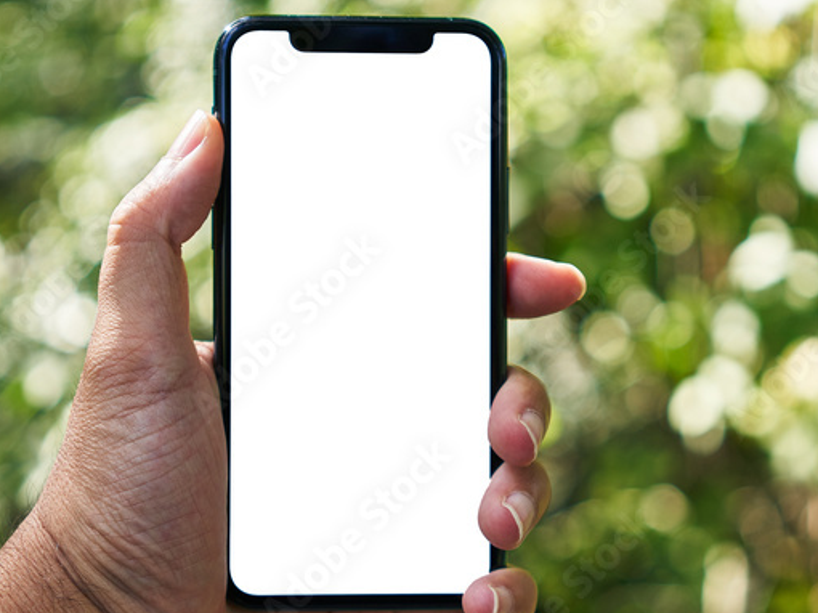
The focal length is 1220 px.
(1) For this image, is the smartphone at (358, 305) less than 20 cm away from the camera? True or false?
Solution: False
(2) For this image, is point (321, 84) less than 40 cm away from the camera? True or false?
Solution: True
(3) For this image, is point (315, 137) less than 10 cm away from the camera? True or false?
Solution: False
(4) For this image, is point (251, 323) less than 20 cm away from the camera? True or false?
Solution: False
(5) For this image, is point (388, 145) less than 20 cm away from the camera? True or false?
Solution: False
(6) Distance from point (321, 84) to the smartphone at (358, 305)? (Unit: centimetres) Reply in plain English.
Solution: A straight line from the smartphone at (358, 305) to point (321, 84) would be 5.5 cm long.
